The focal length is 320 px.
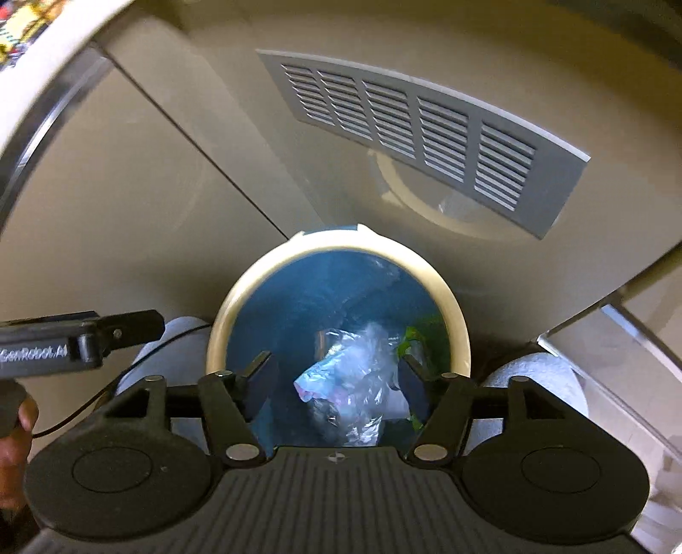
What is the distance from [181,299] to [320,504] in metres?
0.432

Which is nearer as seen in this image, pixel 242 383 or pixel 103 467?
pixel 103 467

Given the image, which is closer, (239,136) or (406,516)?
(406,516)

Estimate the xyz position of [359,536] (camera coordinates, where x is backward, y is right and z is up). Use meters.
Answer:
(-0.037, 0.002, -0.037)

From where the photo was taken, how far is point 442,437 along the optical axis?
6.2 centimetres

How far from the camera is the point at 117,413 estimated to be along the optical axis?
6.4cm

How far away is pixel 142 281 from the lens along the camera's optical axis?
0.344m

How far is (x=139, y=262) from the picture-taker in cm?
33.3

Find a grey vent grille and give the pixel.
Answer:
(426, 132)

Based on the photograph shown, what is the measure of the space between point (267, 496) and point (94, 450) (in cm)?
3.8

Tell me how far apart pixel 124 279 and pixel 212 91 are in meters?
0.238

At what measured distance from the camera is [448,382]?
0.292 ft

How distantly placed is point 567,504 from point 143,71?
1.175 ft

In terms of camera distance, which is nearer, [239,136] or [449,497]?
[449,497]

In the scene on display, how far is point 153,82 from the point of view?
0.686 ft

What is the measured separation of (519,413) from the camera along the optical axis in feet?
0.224

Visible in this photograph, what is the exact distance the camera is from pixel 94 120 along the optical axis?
193mm

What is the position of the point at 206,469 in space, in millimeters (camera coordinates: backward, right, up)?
(-48, -26, -34)
